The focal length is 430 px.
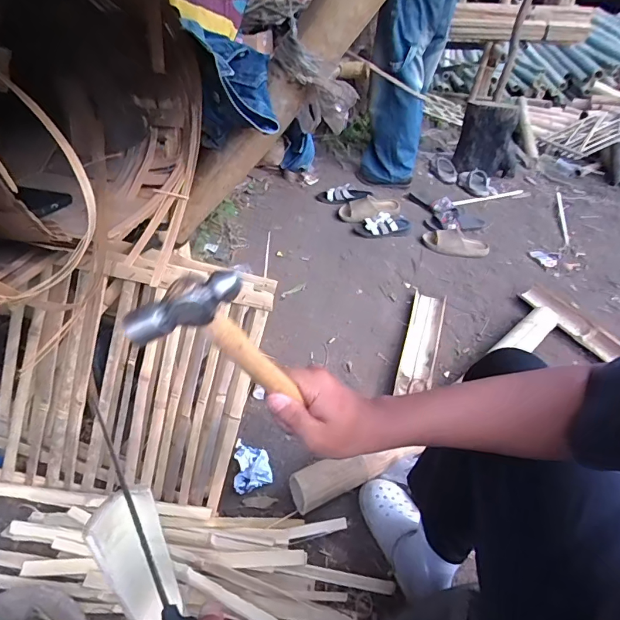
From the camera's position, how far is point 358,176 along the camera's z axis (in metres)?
2.15

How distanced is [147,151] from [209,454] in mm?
597

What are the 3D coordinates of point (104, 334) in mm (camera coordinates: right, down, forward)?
(-543, 64, 1140)

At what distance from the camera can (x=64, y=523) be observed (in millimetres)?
844

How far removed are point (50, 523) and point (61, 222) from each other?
632 mm

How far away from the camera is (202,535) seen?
845mm

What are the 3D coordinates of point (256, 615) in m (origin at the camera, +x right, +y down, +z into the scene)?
(-0.095, 0.542, 0.770)

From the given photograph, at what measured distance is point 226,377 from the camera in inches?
34.31

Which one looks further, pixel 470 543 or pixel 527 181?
pixel 527 181

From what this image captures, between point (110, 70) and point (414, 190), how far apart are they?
1.68 m

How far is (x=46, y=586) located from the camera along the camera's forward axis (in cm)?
75.2

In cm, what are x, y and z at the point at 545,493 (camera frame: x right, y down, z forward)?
(40.3, 31.4, 73.9)

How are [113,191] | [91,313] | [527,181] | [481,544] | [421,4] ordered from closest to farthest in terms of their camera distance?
[113,191] → [481,544] → [91,313] → [421,4] → [527,181]

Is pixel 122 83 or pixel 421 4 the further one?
pixel 421 4

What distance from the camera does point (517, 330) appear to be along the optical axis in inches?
52.11

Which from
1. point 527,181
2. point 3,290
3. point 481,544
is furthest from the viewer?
point 527,181

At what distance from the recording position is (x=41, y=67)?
1.963 ft

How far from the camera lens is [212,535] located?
844mm

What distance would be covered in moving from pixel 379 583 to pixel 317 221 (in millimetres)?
1320

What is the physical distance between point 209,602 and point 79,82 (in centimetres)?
88.3

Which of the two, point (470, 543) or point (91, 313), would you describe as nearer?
point (470, 543)

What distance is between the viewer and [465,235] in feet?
5.81

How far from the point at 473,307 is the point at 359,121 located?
1425mm
